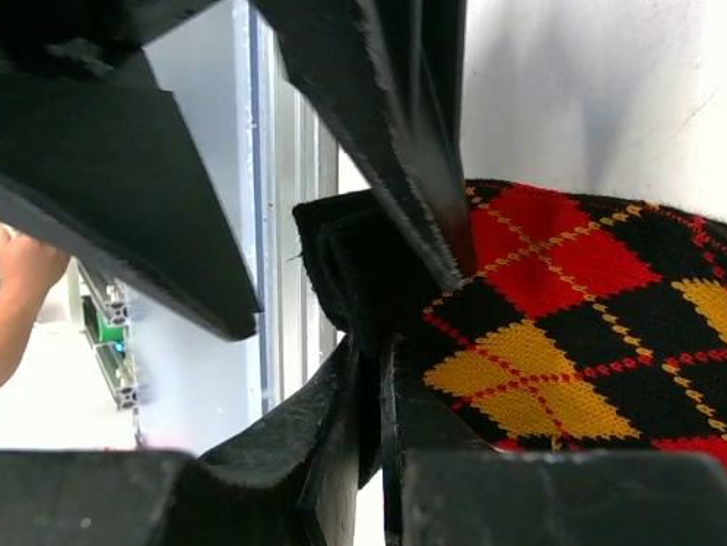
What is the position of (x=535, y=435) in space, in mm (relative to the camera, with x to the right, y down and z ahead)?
(44, 42, 145)

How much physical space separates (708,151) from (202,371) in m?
0.429

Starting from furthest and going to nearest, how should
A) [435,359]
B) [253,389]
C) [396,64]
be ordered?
1. [253,389]
2. [435,359]
3. [396,64]

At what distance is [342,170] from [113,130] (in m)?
0.127

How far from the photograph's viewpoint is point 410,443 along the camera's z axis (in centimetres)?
8.2

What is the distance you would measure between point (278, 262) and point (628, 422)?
0.217 metres

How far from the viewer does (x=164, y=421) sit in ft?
2.116

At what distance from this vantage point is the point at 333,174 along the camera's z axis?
0.257m

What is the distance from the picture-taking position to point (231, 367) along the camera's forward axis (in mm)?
407

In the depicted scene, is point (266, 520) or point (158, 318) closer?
point (266, 520)

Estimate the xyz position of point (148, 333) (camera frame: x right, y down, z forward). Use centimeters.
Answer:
(-24.0, 6.8, 65.2)

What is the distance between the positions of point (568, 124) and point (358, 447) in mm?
96

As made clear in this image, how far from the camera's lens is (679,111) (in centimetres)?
12.1

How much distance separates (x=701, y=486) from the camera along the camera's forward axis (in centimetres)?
3.2

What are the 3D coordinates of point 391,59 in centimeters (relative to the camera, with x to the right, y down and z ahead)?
(0.5, -3.7, 9.9)

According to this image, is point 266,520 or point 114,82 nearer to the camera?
point 266,520

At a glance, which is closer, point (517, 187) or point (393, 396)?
point (393, 396)

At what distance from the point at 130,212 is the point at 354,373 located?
0.061m

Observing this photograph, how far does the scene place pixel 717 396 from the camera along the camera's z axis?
0.367ft

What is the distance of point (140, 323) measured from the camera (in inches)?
27.04

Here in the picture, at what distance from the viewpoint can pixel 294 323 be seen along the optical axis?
0.306 m

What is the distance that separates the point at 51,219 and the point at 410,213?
0.071 meters

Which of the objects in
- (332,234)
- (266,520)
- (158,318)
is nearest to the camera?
(266,520)
